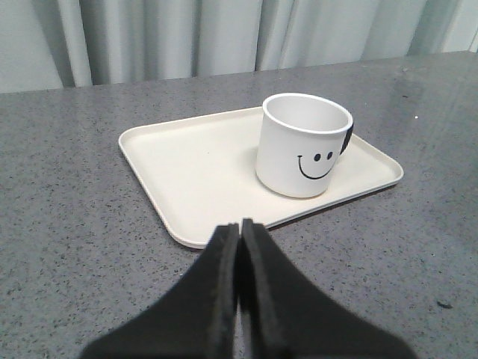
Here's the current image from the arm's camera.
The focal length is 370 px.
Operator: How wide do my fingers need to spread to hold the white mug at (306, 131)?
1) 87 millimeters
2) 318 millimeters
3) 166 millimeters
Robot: 1
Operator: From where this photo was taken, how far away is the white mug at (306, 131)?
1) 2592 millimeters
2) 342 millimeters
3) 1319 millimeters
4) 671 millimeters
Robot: 2
